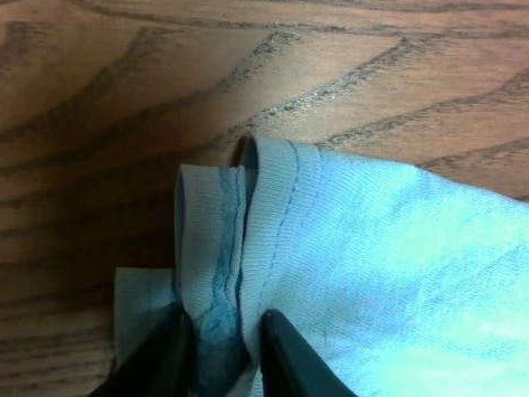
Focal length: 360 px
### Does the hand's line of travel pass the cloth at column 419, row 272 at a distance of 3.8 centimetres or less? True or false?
False

